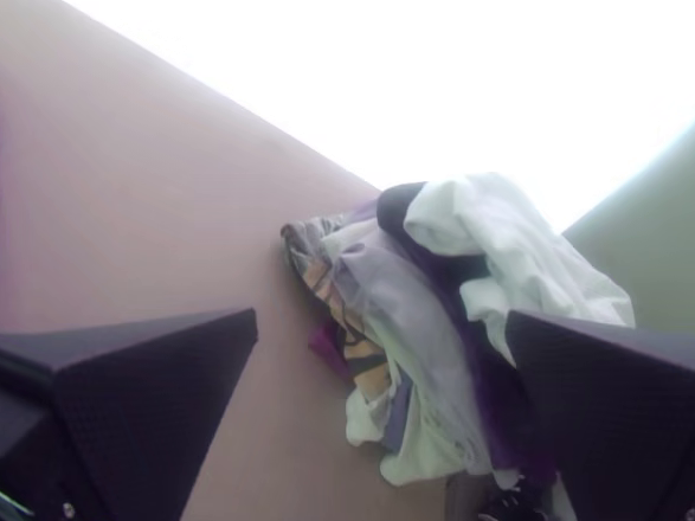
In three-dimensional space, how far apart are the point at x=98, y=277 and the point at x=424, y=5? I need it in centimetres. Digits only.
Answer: 61.4
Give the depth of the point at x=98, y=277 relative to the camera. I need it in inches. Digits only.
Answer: 12.2
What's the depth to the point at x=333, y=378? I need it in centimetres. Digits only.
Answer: 38.8
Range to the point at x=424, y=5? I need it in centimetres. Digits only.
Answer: 56.9
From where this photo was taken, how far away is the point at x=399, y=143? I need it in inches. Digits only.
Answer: 29.9
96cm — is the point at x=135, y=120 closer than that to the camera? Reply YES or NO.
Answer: YES
